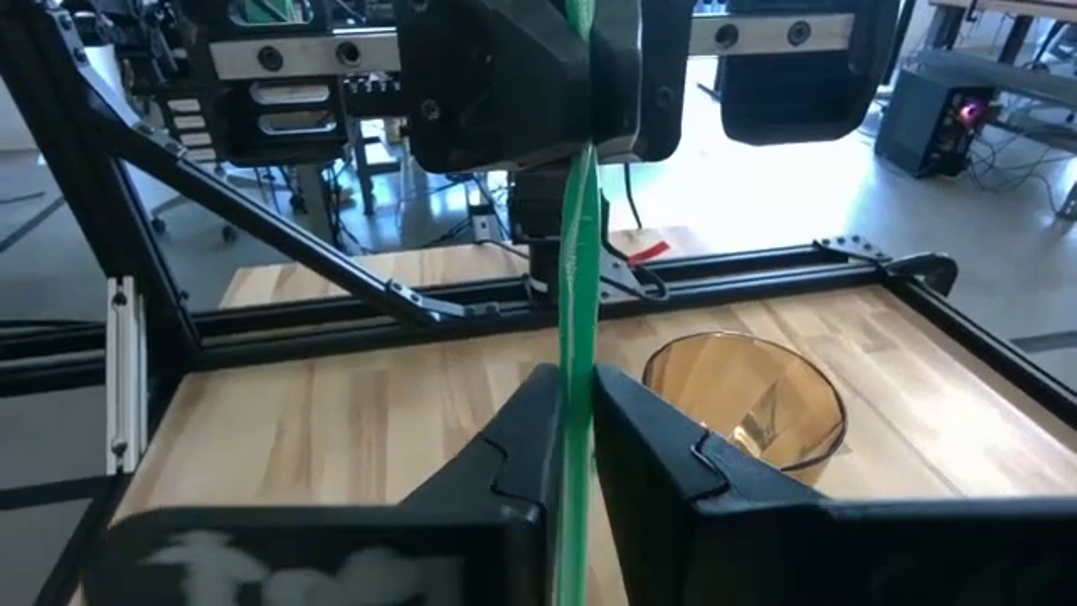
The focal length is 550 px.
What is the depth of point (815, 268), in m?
0.608
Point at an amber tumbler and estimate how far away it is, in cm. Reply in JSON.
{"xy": [742, 384], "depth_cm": 29.0}
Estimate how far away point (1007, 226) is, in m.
2.480
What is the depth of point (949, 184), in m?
2.887
